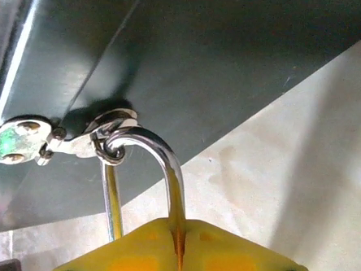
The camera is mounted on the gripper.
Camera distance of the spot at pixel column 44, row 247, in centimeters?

32.2

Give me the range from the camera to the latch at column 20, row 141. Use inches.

3.2

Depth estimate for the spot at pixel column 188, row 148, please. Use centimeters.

13.2

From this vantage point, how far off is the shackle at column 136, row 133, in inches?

3.3

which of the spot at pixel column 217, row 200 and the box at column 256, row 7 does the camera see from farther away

spot at pixel column 217, row 200

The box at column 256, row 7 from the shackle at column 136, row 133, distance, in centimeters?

4.2

